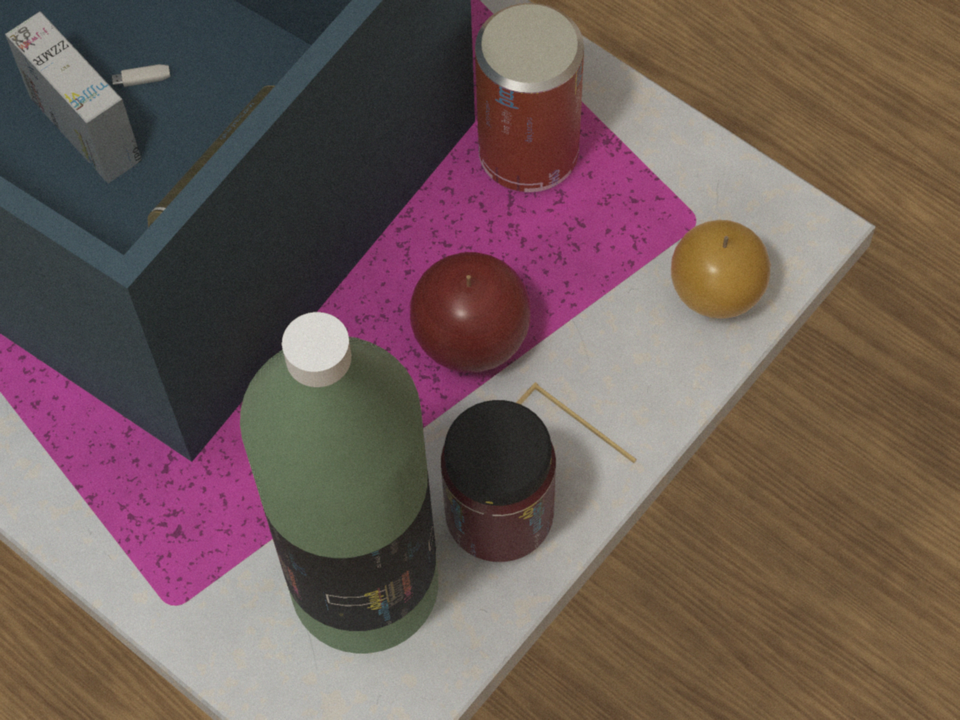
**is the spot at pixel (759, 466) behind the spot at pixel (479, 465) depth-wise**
yes

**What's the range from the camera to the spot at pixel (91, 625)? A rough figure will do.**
Around 80 inches.

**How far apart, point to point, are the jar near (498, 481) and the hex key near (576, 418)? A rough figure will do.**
Best guess: 5 inches.

